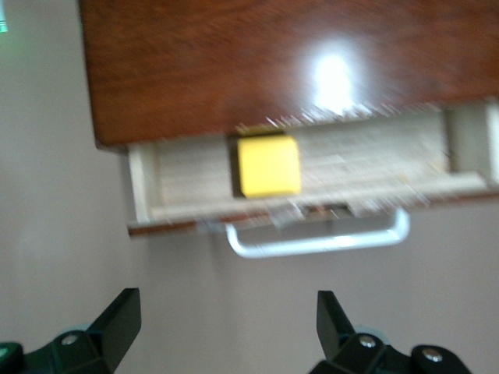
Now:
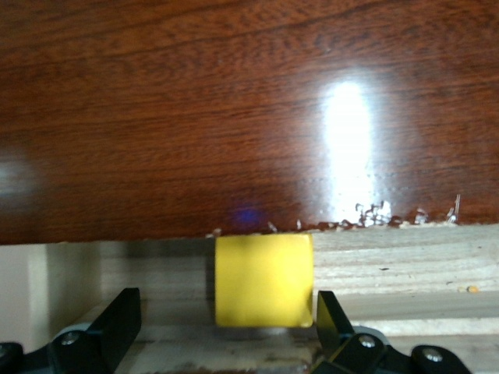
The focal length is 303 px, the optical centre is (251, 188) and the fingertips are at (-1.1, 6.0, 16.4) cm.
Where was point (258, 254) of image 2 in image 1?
[266, 151]
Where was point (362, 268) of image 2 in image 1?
[330, 168]
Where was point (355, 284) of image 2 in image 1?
[326, 178]
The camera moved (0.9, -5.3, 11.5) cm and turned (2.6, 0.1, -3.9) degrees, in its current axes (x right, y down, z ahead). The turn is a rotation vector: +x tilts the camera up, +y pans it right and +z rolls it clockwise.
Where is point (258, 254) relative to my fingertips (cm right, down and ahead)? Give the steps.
Match in image 1: (266, 151)
Lens distortion: small
Without the rotation = (266, 151) rotated by (-2.6, -0.1, 3.9) degrees = (267, 166)
Shift in y = 166 − 254 = -88 px
Pixels from centre = 166 − 188 = -22 px
Depth = (focal length × move down − pixels from centre × move ahead) ÷ shift = (303 × (-5.3) − (-22) × 11.5) ÷ (-88) = (-1605.9 − (-253)) ÷ (-88) = -1352.9 ÷ (-88) = 15.4 cm
Right of the camera = (x − centre x) × depth ÷ focal length = (258 − 251) × 15.4 ÷ 303 = 0.4 cm
Down from the camera = (y − centre y) × depth ÷ focal length = (254 − 188) × 15.4 ÷ 303 = 3.4 cm
Offset = (right, down, depth) − fingertips = (0.4, 3.4, 15.4) − (-1.1, 6.0, 16.4) = (1.5, -2.6, -1.0) cm
Between the fingers? no
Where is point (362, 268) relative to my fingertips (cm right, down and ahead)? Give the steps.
Match in image 1: (330, 168)
Lens distortion: small
Without the rotation = (330, 168) rotated by (-2.6, -0.1, 3.9) degrees = (330, 187)
Shift in y = 187 − 268 = -81 px
Pixels from centre = 187 − 188 = -1 px
Depth = (focal length × move down − pixels from centre × move ahead) ÷ shift = (303 × (-5.3) − (-1) × 11.5) ÷ (-81) = (-1605.9 − (-11.5)) ÷ (-81) = -1594.4 ÷ (-81) = 19.7 cm
Right of the camera = (x − centre x) × depth ÷ focal length = (362 − 251) × 19.7 ÷ 303 = 7.2 cm
Down from the camera = (y − centre y) × depth ÷ focal length = (268 − 188) × 19.7 ÷ 303 = 5.2 cm
Offset = (right, down, depth) − fingertips = (7.2, 5.2, 19.7) − (-1.1, 6.0, 16.4) = (8.3, -0.8, 3.3) cm
Between the fingers? no
